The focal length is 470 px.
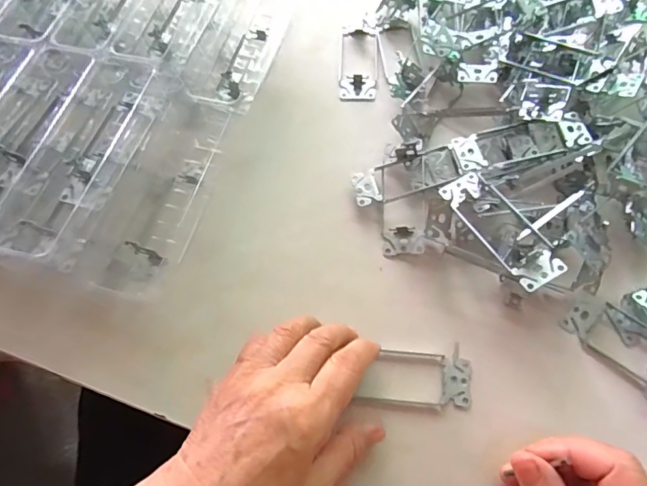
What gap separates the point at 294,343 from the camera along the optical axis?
304mm

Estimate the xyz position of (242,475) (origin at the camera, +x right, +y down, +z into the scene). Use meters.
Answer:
(-0.042, 0.123, 0.247)

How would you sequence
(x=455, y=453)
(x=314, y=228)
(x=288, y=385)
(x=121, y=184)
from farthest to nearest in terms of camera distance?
(x=314, y=228) → (x=121, y=184) → (x=455, y=453) → (x=288, y=385)

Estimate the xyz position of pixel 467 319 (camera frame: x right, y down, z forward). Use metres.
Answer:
(0.109, 0.058, 0.356)

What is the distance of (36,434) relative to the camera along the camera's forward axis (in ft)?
3.839

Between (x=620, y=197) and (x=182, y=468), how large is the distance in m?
0.366

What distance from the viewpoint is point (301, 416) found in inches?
10.16

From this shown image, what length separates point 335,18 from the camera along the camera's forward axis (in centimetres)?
49.0

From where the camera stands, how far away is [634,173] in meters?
0.366

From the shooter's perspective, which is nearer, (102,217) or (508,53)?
(102,217)

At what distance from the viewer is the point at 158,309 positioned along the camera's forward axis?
0.364 metres

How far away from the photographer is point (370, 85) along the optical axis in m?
0.457

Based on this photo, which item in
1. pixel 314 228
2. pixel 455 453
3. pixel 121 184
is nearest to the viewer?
pixel 455 453

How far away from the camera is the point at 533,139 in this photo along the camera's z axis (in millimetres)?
390

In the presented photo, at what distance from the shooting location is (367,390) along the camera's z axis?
335mm

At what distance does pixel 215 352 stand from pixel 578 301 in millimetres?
277

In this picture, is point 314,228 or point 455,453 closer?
point 455,453

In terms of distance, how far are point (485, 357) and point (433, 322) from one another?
0.045 metres

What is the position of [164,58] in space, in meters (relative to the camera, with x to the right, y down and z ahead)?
(-0.134, -0.155, 0.406)

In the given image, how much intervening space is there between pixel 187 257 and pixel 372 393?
174 millimetres

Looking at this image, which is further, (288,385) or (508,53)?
(508,53)

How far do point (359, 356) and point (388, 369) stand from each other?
55mm

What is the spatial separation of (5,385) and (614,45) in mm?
1312
